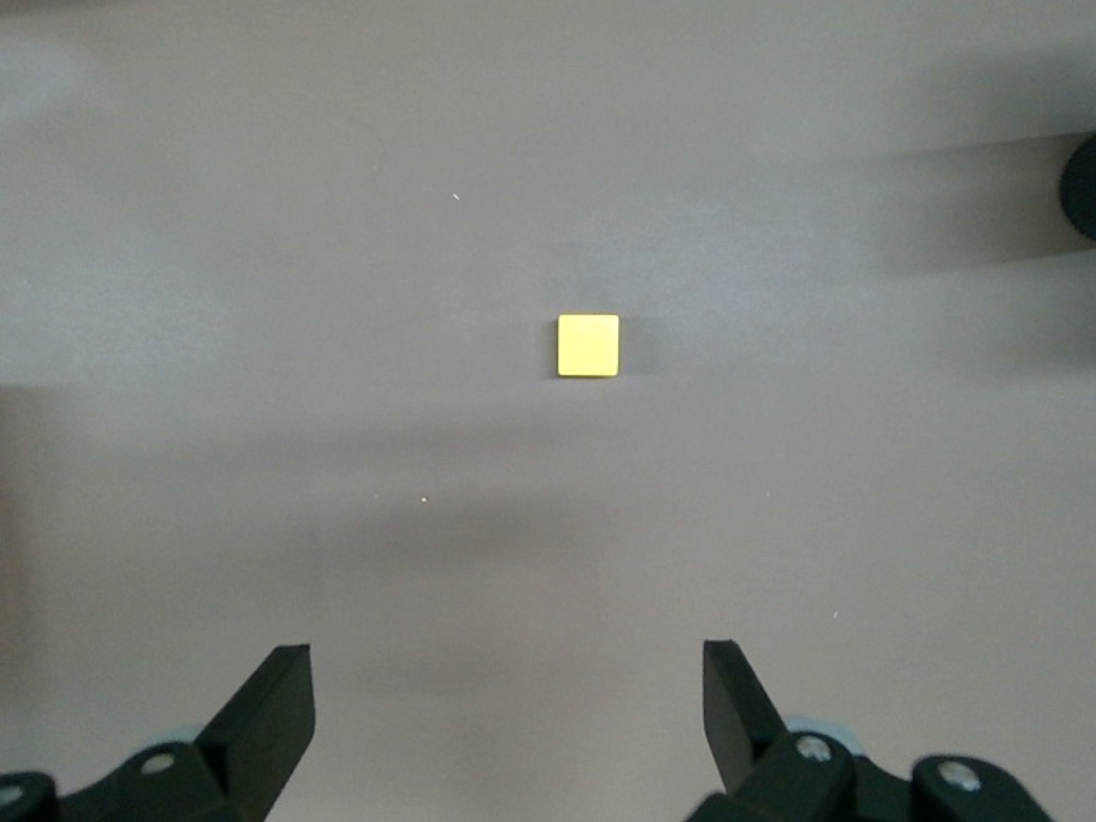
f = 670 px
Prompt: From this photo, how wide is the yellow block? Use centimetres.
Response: To fit around the yellow block, the fingers should spread 5.3 centimetres.

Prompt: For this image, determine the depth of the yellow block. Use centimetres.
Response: The yellow block lies at roughly 54.3 centimetres from the camera.

